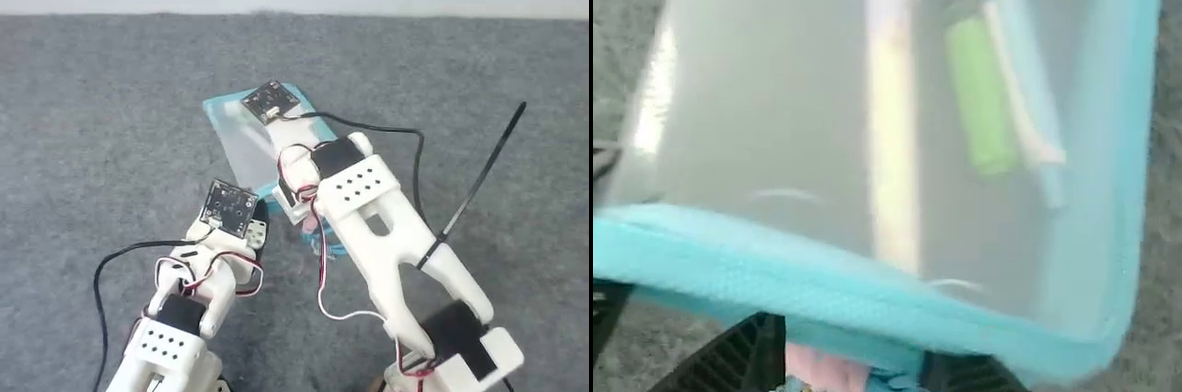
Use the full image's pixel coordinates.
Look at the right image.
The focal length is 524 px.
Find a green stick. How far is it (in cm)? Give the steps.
Location: (981, 96)
Endpoints: (957, 102), (1005, 90)
Size in pixels = sqrt((1005 - 957)^2 + (102 - 90)^2) = 49 px
Actual size: about 1.8 cm
Depth = focal length * actual size / size in pixels = 524 * 1.8 / 49 = 19.2 cm
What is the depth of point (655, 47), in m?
0.19
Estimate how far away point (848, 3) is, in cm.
19.0
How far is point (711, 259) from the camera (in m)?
0.12
